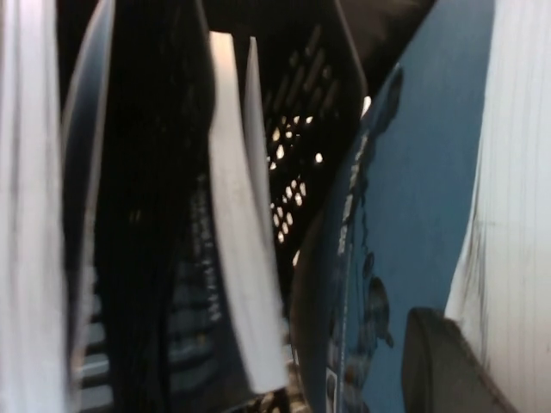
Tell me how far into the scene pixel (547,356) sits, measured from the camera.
Maybe 8.8 cm.

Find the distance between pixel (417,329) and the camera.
The camera is 9.9 cm from pixel (417,329).

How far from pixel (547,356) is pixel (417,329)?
roughly 2.2 cm

